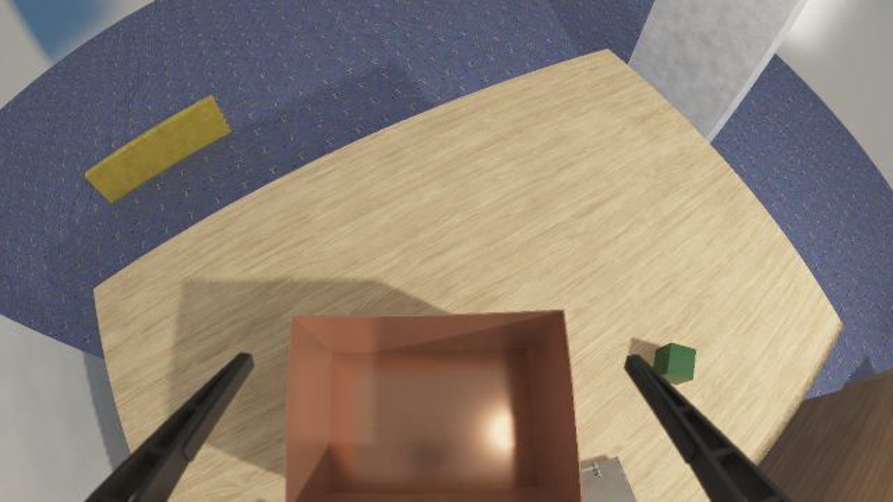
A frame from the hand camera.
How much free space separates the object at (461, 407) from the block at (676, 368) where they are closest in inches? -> Approx. 7.7 in
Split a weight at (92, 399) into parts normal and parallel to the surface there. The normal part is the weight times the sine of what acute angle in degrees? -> Approx. 0 deg
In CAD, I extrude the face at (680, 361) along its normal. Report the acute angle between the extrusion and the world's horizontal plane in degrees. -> Approx. 90 deg
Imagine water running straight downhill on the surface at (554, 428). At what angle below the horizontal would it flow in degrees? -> Approx. 90 deg
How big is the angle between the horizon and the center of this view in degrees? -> Approx. 64 deg
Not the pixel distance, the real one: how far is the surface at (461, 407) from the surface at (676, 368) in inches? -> Approx. 12.5 in
